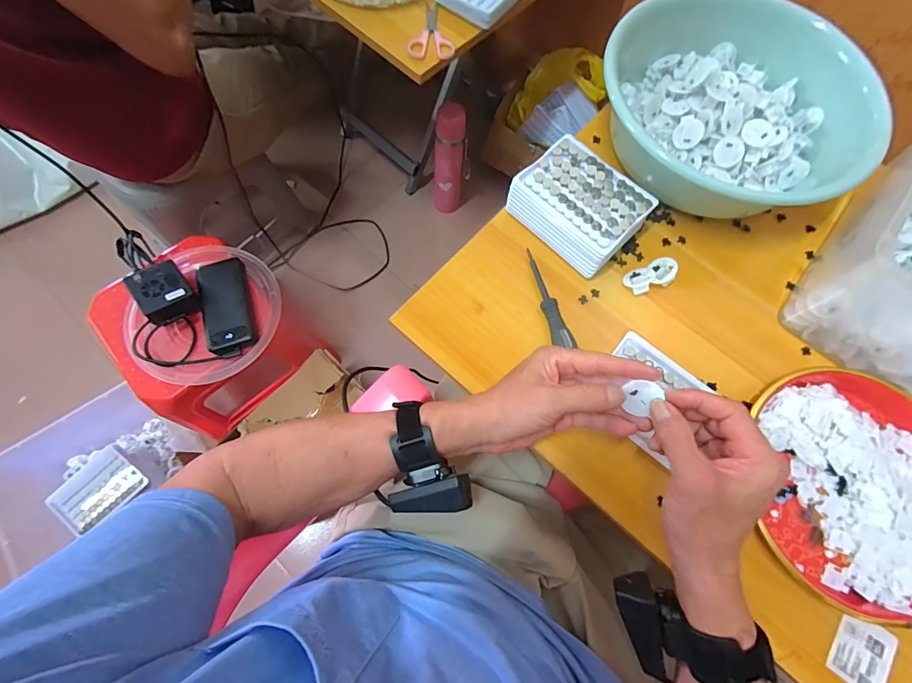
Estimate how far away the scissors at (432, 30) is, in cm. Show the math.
Opposite edges: (432, 0), (447, 60)
Actual span across the view ≈ 8.6 cm
Span in the image = √((447 - 432)² + (60 - 0)²) = 62 px
Focal length ≈ 400 px
Distance from the camera = focal length × actual span / span in the image = 400 × 8.6 / 62 = 55.5 cm
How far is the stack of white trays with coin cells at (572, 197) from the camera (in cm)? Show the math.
Opposite edges: (526, 166), (621, 247)
Actual span across the view ≈ 14.2 cm
Span in the image = √((621 - 526)² + (247 - 166)²) = 125 px
Distance from the camera = focal length × actual span / span in the image = 400 × 14.2 / 125 = 45.4 cm
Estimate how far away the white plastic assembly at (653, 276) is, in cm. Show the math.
Opposite edges: (625, 287), (677, 262)
Actual span across the view ≈ 6.5 cm
Span in the image = √((677 - 625)² + (287 - 262)²) = 58 px
Distance from the camera = focal length × actual span / span in the image = 400 × 6.5 / 58 = 44.8 cm
